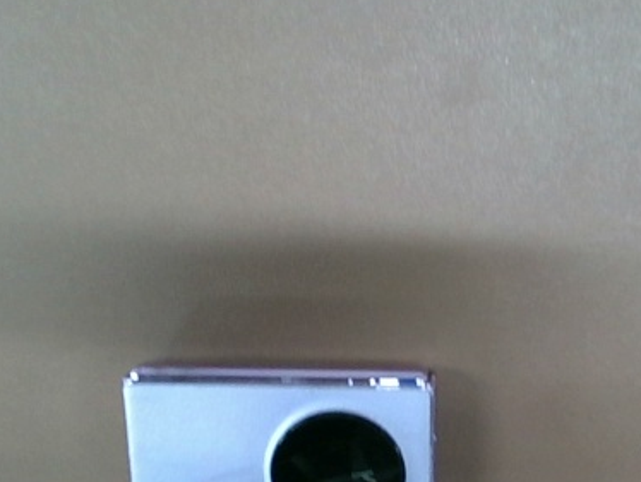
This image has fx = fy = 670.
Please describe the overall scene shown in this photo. A pale, flat device with squared corners and a dark circular feature is partly visible at the bottom of the view. It is set against a plain, brownish-grey background, with a soft shadow above it. The rest of the scene is empty, and the picture is slightly blurry.
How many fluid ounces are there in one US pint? There are 16 US fluid ounces in one US pint.
What's the range from the camera to the spot at x=551, y=331? Reply in plain English. About 0.155 m.
Checking: how far is the spot at x=551, y=158 from my camera right now? Reply in plain English. Its depth is about 0.151 m.
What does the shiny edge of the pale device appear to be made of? Metal or glossy plastic
The lilac-white phone at x=203, y=477 — depth? Reply in plain English. Around 0.157 m.
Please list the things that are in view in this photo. A pale, phone-like device with a round dark circle on its face and a plain brownish surface are in view.
